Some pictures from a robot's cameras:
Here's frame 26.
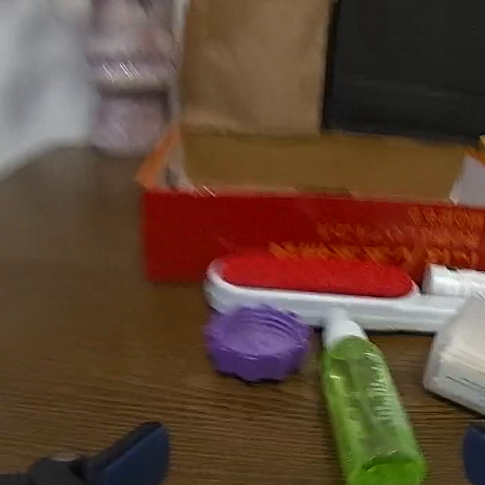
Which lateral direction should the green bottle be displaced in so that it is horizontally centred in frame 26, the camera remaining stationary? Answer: left
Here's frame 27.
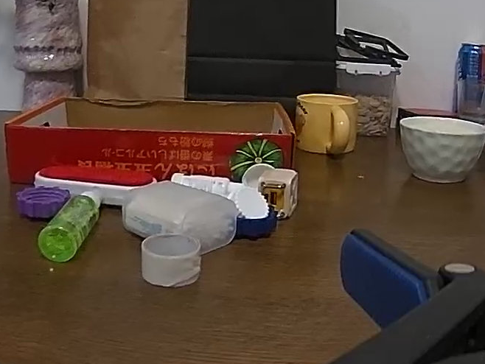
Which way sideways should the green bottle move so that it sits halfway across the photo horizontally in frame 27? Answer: right
